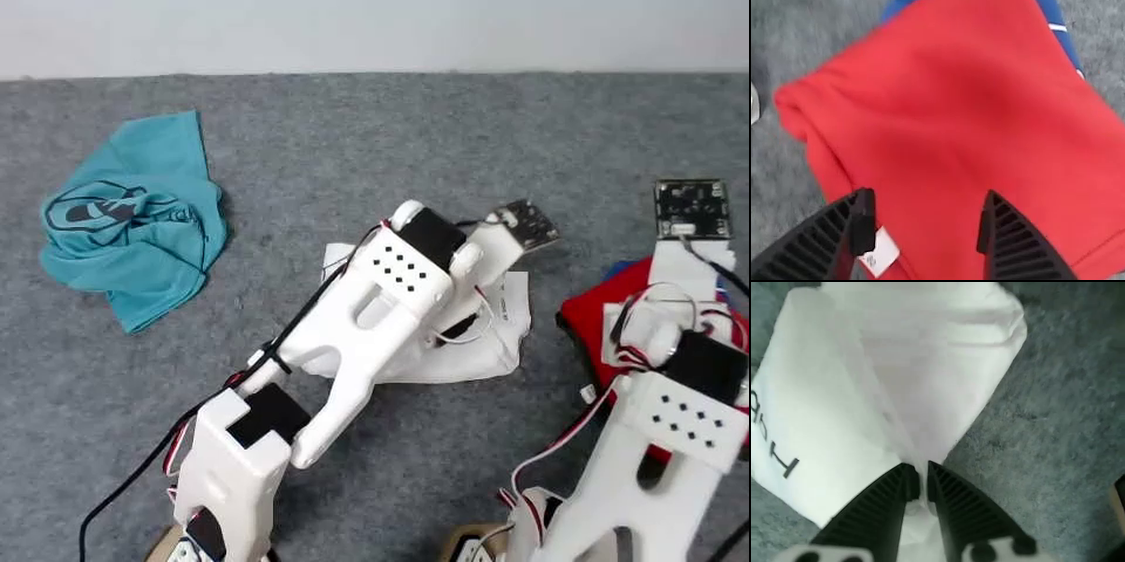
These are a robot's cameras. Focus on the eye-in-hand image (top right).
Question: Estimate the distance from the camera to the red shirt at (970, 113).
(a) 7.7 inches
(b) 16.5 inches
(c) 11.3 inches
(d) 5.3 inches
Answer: (a)

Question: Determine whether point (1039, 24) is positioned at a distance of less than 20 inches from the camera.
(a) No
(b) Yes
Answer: (b)

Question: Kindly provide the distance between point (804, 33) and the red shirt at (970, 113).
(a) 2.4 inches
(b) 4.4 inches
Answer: (b)

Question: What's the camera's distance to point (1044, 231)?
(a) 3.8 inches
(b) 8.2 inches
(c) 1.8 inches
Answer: (b)

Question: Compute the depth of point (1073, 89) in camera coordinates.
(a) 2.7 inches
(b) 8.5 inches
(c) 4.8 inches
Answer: (b)

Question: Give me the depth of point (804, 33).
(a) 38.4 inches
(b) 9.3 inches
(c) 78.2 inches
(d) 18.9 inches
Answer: (b)

